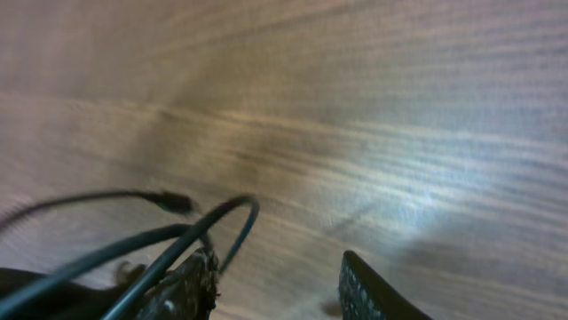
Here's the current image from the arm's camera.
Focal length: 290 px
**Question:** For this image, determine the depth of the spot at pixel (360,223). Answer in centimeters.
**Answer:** Estimated at 20.5cm.

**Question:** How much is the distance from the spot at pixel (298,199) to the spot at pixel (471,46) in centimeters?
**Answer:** Straight line: 16.2cm.

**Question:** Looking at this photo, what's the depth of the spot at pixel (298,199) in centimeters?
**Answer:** Around 23.1cm.

